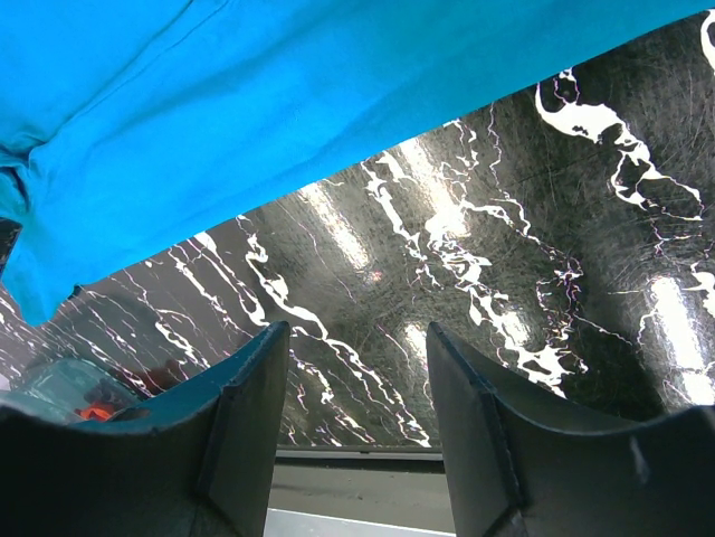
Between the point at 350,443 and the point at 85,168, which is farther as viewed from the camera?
the point at 350,443

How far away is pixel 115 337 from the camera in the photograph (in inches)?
18.64

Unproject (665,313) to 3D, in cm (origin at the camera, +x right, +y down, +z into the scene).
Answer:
(15.4, 2.1, 22.0)

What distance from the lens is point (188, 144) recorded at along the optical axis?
25.0 centimetres

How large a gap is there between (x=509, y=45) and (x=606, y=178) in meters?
0.071

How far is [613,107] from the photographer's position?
0.170 metres

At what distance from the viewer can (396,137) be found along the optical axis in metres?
0.204

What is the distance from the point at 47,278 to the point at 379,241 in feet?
1.074

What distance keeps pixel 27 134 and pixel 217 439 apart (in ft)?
1.028

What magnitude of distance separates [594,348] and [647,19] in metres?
0.170

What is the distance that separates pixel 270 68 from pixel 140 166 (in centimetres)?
12.4

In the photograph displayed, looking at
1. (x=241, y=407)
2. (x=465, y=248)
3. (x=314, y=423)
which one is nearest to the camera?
(x=241, y=407)

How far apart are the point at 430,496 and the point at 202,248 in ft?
1.099

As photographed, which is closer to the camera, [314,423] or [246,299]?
[246,299]

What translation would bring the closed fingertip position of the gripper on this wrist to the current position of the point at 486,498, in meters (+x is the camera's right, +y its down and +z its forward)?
(0.025, 0.023, -0.067)

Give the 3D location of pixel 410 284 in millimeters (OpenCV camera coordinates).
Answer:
(30, 7, 269)

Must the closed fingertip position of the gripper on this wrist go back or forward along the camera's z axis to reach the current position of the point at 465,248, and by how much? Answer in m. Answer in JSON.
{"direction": "forward", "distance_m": 0.089}

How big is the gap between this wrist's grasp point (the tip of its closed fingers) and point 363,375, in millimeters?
211

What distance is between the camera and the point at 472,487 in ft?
0.306

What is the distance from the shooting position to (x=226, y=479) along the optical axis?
82 mm

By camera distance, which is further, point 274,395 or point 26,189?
point 26,189

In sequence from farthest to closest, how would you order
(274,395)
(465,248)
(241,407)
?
(465,248)
(274,395)
(241,407)

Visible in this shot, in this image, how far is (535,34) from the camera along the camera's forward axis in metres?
0.160

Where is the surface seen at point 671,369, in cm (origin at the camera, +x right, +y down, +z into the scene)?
(17.3, 5.4, 24.1)

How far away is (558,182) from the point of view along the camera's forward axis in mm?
197

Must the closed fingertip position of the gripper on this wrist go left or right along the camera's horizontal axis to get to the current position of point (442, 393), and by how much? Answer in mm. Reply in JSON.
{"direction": "right", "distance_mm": 25}

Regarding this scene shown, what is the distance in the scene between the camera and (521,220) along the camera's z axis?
215 mm
